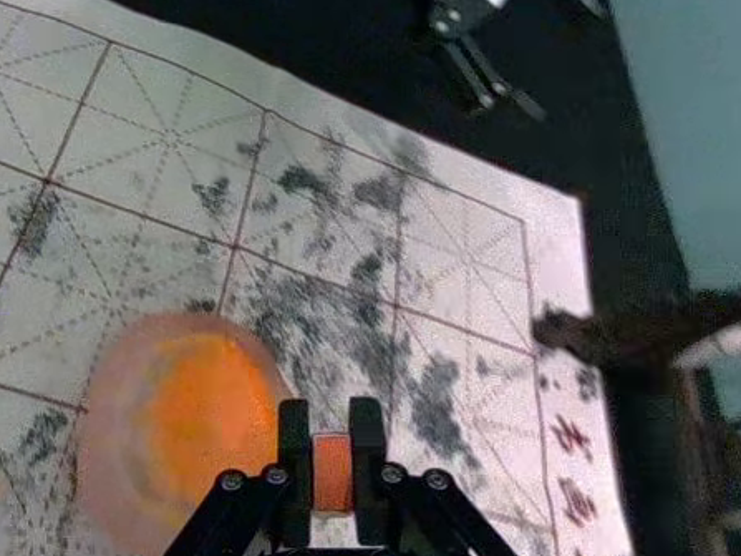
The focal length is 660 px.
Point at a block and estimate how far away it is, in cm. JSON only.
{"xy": [334, 470], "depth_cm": 15.1}
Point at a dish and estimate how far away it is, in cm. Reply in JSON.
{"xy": [169, 432], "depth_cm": 27.3}
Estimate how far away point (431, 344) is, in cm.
36.7
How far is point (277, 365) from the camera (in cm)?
30.5
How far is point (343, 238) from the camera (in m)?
0.380
